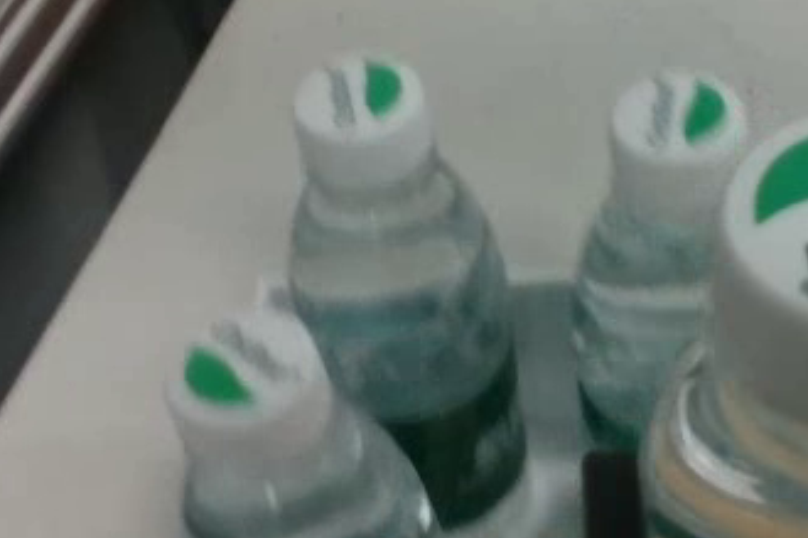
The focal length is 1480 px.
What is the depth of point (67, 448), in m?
0.523
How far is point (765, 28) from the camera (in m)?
0.642
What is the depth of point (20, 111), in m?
0.773
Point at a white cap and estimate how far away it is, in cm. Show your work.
Pixel: (362, 116)
Edge pixels: (345, 55), (377, 186)
Size in the image = √((377 - 345)² + (186 - 55)²) = 135 px
True size ≈ 3.3 cm
Distance from the camera = focal length · true size / size in the image = 1480 · 3.3 / 135 = 36.2 cm
